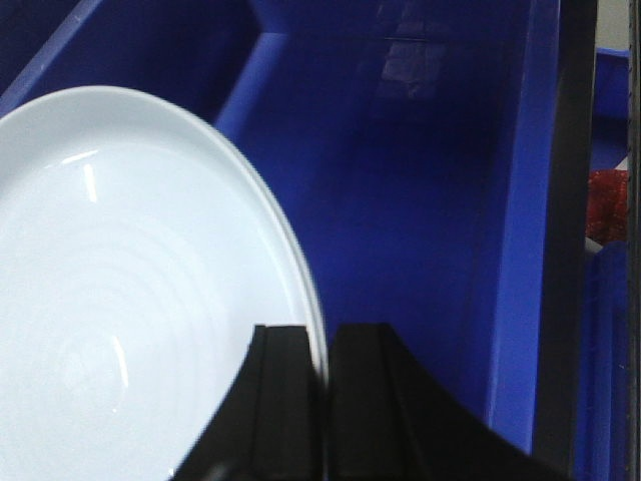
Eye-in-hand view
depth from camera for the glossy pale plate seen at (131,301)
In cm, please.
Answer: 15.7cm
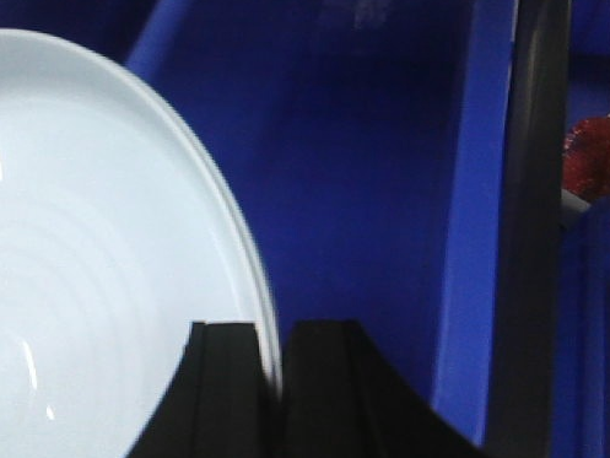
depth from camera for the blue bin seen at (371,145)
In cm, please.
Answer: 45.3cm
